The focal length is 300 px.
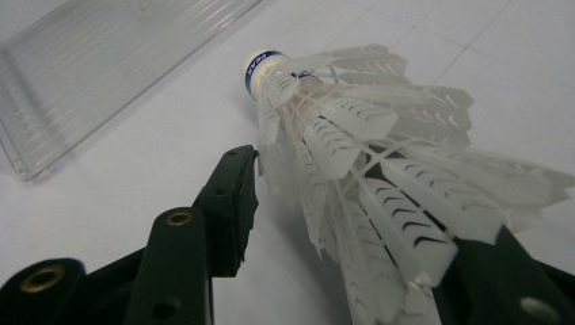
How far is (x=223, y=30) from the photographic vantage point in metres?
0.194

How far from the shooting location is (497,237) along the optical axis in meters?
0.062

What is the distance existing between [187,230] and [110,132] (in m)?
0.132

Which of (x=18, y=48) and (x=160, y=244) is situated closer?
(x=160, y=244)

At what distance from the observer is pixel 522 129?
124mm

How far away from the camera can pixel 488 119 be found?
129 millimetres

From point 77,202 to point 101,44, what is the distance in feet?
0.410

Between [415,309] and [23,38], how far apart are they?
32.1 centimetres

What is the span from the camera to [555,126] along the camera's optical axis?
12.2cm

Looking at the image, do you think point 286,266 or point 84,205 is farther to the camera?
point 84,205

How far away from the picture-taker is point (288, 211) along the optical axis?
0.414 feet

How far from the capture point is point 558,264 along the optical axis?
99 millimetres

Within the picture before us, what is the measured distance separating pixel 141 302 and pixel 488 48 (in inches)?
7.08

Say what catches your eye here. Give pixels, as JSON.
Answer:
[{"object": "white shuttlecock", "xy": [351, 136]}]

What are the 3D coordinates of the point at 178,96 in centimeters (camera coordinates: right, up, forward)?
(-6.3, 3.9, 17.2)

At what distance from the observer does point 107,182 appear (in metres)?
0.152

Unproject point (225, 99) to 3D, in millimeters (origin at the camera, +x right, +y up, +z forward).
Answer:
(-34, 36, 164)

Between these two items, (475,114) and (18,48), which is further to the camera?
(18,48)
